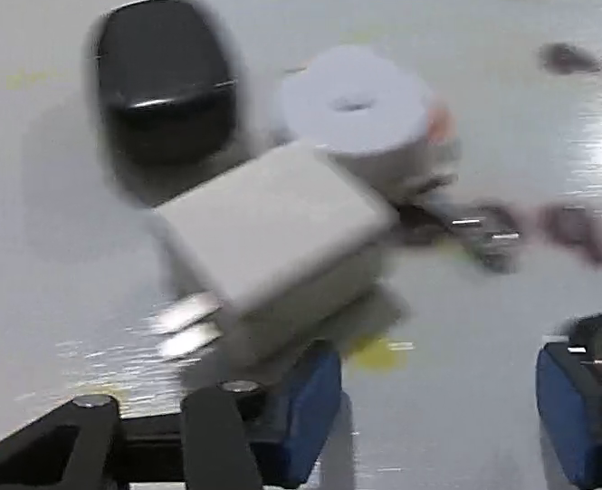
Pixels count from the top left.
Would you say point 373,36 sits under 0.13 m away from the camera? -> nope
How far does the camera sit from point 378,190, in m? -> approx. 0.210 m
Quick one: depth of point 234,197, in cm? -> approx. 18.0 cm
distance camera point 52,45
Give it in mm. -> approx. 277 mm
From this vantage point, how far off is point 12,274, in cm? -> approx. 19.7 cm
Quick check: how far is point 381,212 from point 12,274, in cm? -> approx. 11.5 cm
